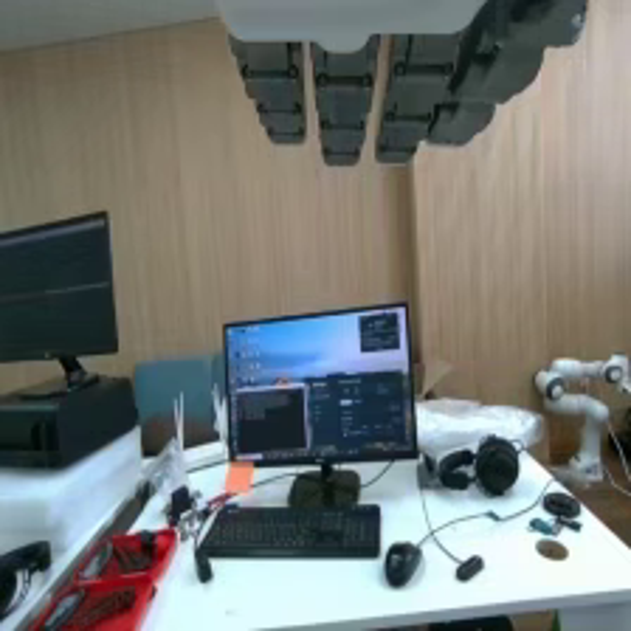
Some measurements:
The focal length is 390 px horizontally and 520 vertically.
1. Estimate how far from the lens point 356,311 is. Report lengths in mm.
About 1073 millimeters from the camera.
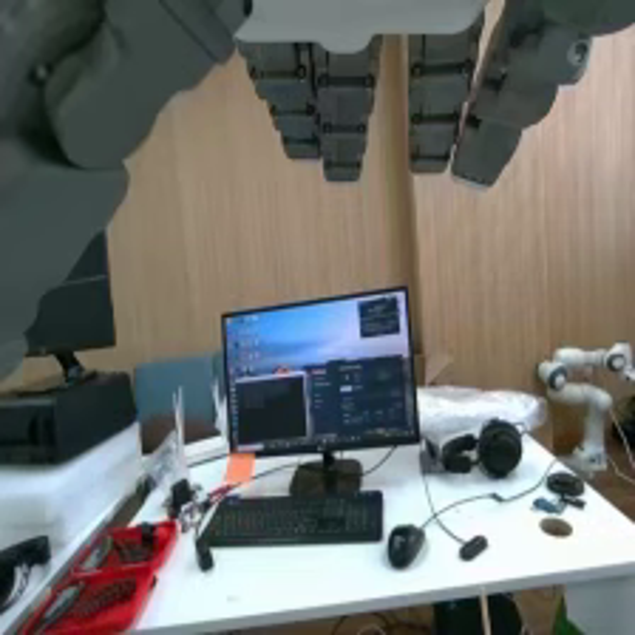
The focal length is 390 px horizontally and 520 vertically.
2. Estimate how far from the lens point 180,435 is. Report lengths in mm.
About 1236 millimeters from the camera.
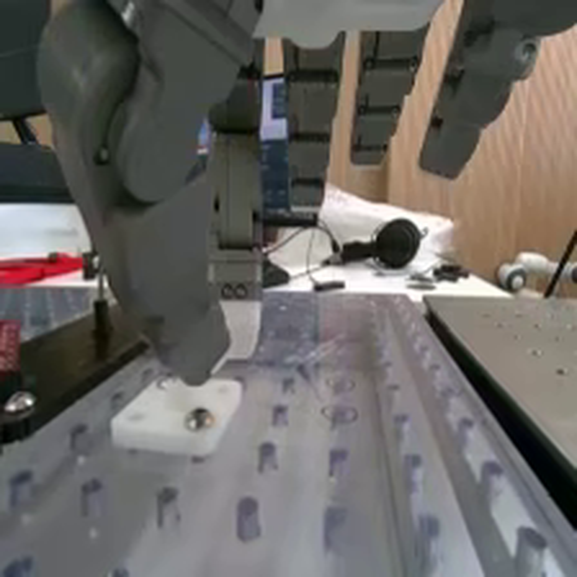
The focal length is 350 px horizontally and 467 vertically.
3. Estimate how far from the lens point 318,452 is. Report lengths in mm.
About 123 millimeters from the camera.
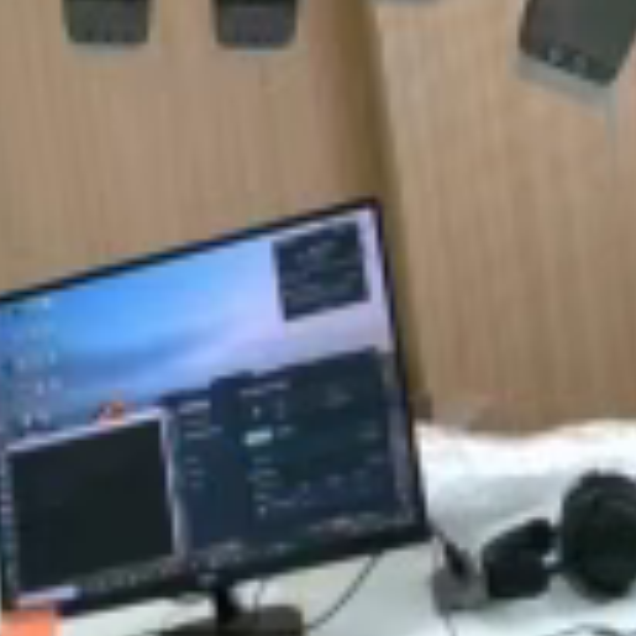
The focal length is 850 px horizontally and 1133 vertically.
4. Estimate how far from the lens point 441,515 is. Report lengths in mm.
About 1098 millimeters from the camera.
